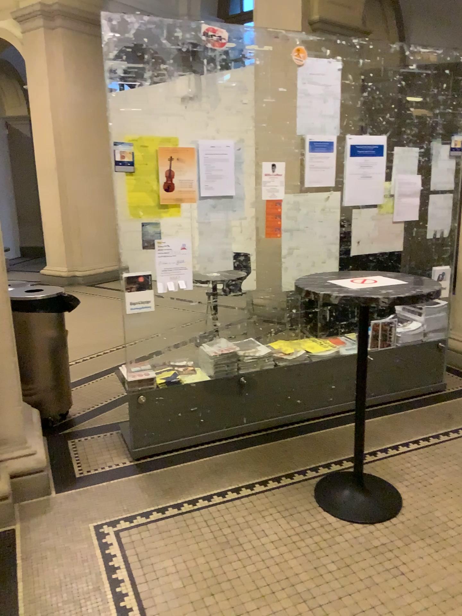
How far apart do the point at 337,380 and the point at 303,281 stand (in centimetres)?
137

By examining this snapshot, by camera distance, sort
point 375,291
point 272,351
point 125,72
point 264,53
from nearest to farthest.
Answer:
point 375,291, point 125,72, point 264,53, point 272,351

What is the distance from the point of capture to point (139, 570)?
212 centimetres

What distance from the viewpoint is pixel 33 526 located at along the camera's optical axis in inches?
94.1

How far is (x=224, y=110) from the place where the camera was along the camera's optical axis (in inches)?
111

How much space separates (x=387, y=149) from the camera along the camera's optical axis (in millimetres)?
3285

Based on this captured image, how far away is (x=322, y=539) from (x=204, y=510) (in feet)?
1.92

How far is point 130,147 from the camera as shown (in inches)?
105

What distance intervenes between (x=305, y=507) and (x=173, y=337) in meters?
1.17

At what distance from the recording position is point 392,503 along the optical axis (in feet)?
8.25

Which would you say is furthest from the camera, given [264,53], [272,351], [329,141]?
[272,351]

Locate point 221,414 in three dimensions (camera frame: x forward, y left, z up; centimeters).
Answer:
(321, 5, -71)

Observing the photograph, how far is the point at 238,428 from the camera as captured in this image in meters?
3.27

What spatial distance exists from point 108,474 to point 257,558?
1.02m

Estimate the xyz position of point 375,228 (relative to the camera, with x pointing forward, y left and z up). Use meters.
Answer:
(3.41, -0.97, 0.49)

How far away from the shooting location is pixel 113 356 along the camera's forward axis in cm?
479

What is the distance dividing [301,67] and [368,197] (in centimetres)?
91

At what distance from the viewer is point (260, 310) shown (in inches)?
123

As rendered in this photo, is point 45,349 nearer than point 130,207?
No

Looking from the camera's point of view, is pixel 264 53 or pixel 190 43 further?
pixel 264 53

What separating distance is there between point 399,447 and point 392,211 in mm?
1521

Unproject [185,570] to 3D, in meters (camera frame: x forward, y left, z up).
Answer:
(2.12, 0.19, -1.12)

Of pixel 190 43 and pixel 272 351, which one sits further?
pixel 272 351
